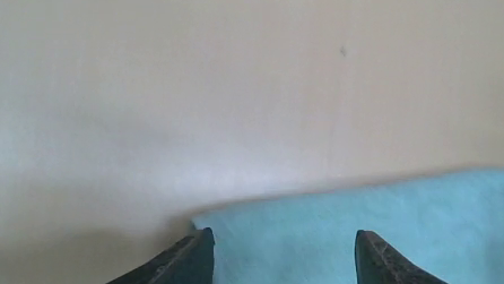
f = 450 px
Still short of the teal towel at (x=445, y=241) after the jaws advance 2 in straight ahead? (Y/N)
Y

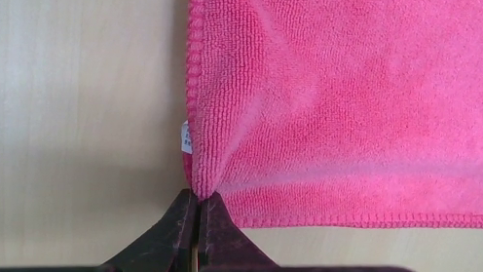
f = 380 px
Still short of the cloth at (x=359, y=62) after the jaws advance 3 in straight ahead? (Y/N)
N

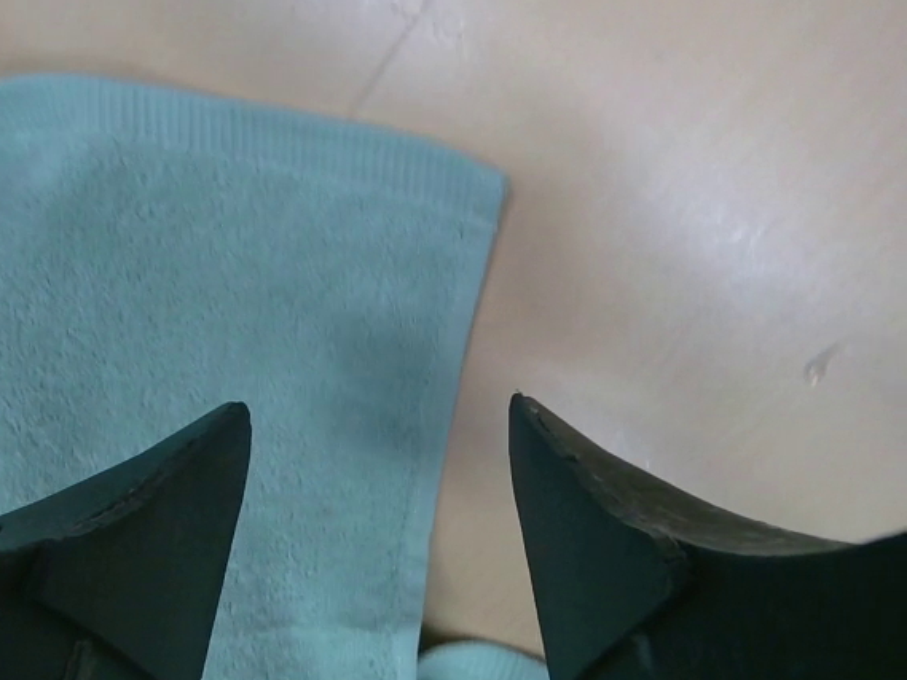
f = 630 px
Still short of the ribbed hem after the jaws advance 1 in straight ahead? (Y/N)
Y

